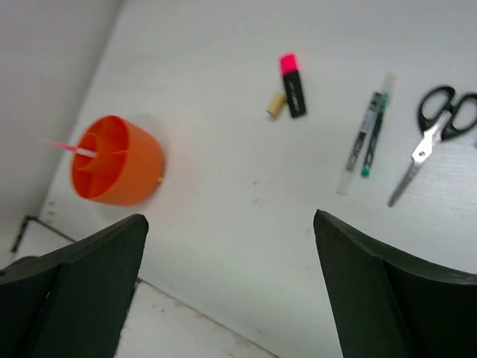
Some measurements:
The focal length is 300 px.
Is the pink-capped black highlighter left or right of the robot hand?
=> Hmm, right.
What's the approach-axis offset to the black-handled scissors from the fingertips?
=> 7.4 inches or so.
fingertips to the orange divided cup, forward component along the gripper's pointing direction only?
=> About 8.7 inches, forward only.
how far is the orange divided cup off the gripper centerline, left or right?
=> Something like 6.9 inches to the left.
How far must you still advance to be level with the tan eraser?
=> Close to 11.2 inches.
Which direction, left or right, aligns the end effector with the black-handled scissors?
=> Right, no doubt.
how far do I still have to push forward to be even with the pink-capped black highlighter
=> 12.9 inches ahead.
